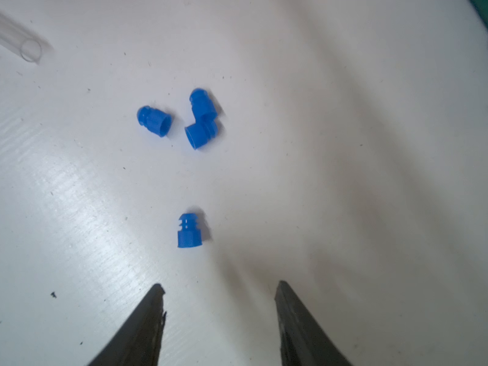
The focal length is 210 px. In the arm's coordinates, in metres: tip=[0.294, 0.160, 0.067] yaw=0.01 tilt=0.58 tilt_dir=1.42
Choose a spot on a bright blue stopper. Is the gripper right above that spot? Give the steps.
Bright blue stopper: at (188, 235)
Going straight down, the gripper lands at: (207, 260)
Offset right in the image ≈ -0.014 m
Offset up in the image ≈ 0.018 m
Image right, in the arm's axes = (cos(yaw), sin(yaw)) = (cos(0.01), sin(0.01)) = (1.000, 0.010)
Image up, in the arm's axes = (-sin(yaw), cos(yaw)) = (-0.010, 1.000)
Move = offset right · image right + offset up · image up = -0.014 · (1.000, 0.010) + 0.018 · (-0.010, 1.000) = (-0.014, 0.018) m
Goal = tip + move = (0.294, 0.160) + (-0.014, 0.018) = (0.280, 0.178) m
Distance to move = √((-0.014)² + 0.018²) = 0.023 m
Lined up (within 0.02 m)? 0.023 ≥ 0.02, so no
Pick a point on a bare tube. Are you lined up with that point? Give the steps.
Bare tube: at (19, 41)
Going straight down, the gripper lands at: (207, 260)
Offset right in the image ≈ -0.144 m
Offset up in the image ≈ 0.151 m
Image right, in the arm's axes = (cos(yaw), sin(yaw)) = (cos(0.01), sin(0.01)) = (1.000, 0.010)
Image up, in the arm's axes = (-sin(yaw), cos(yaw)) = (-0.010, 1.000)
Move = offset right · image right + offset up · image up = -0.144 · (1.000, 0.010) + 0.151 · (-0.010, 1.000) = (-0.146, 0.150) m
Goal = tip + move = (0.294, 0.160) + (-0.146, 0.150) = (0.148, 0.310) m
Distance to move = √((-0.146)² + 0.150²) = 0.209 m
Lined up (within 0.02 m)? 0.209 ≥ 0.02, so no
